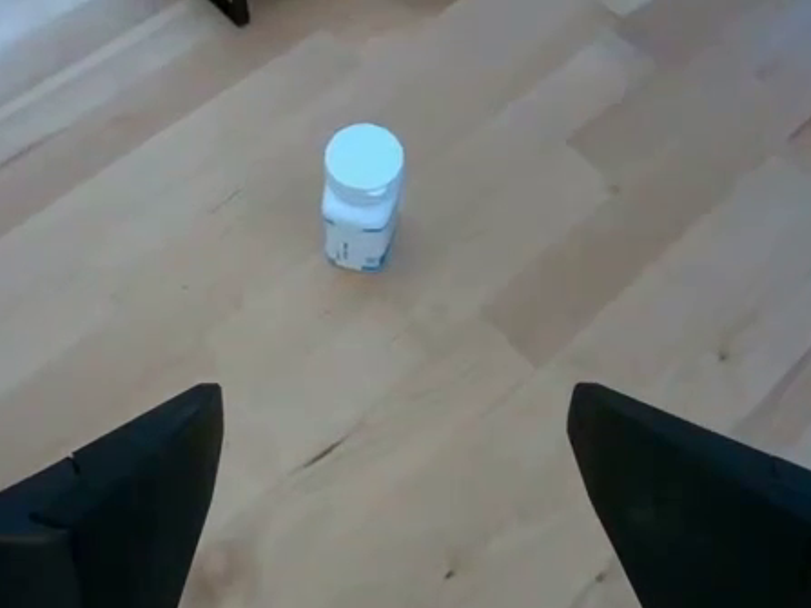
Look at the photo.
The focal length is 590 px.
How far ahead of your fingertips is the white bottle @ <363, 151>, counting only the way the gripper faces? Give it in mm. No need to be exact. 209 millimeters
From what the wrist cam shows, up or down to be dead-on the white bottle @ <363, 151>? up
